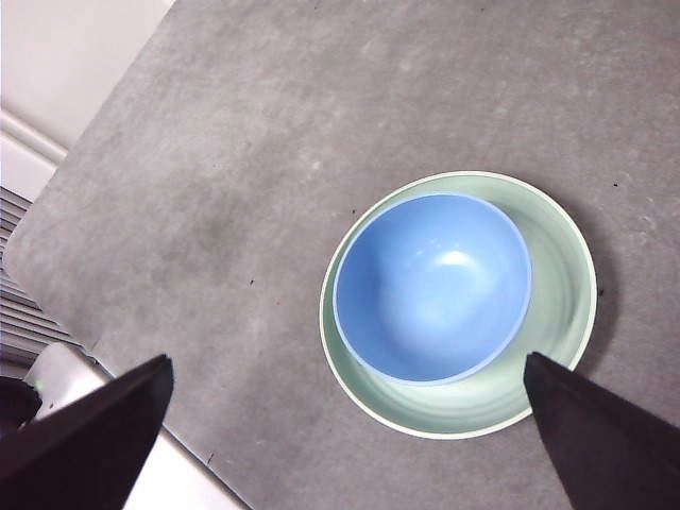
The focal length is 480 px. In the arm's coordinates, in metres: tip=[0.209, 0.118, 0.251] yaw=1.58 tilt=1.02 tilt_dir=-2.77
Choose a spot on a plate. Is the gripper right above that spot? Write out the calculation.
Plate: at (558, 255)
Where the gripper would land: (529, 476)
Offset right in the image ≈ 0.047 m
Offset up in the image ≈ 0.140 m
Image right, in the arm's axes = (cos(yaw), sin(yaw)) = (cos(1.58), sin(1.58)) = (-0.009, 1.000)
Image up, in the arm's axes = (-sin(yaw), cos(yaw)) = (-1.000, -0.009)
Move = offset right × image right + offset up × image up = 0.047 × (-0.009, 1.000) + 0.140 × (-1.000, -0.009) = (-0.140, 0.046) m
Target = tip + move = (0.209, 0.118) + (-0.140, 0.046) = (0.069, 0.164) m
Distance to move = √((-0.140)² + 0.046²) = 0.147 m
Lined up (within 0.02 m)? 0.147 ≥ 0.02, so no
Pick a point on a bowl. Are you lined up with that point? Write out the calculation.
Bowl: at (434, 287)
Where the gripper would land: (529, 476)
Offset right in the image ≈ -0.045 m
Offset up in the image ≈ 0.135 m
Image right, in the arm's axes = (cos(yaw), sin(yaw)) = (cos(1.58), sin(1.58)) = (-0.009, 1.000)
Image up, in the arm's axes = (-sin(yaw), cos(yaw)) = (-1.000, -0.009)
Move = offset right × image right + offset up × image up = -0.045 × (-0.009, 1.000) + 0.135 × (-1.000, -0.009) = (-0.135, -0.046) m
Target = tip + move = (0.209, 0.118) + (-0.135, -0.046) = (0.074, 0.072) m
Distance to move = √((-0.135)² + (-0.046)²) = 0.143 m
Lined up (within 0.02 m)? 0.143 ≥ 0.02, so no
